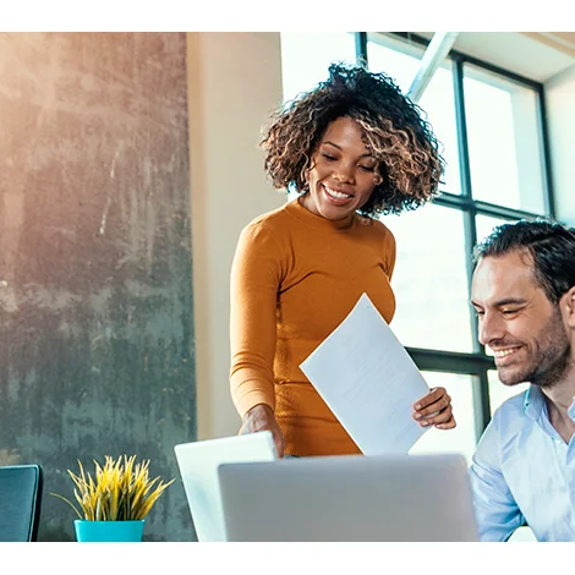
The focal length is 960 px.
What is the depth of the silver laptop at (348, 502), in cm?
94.6
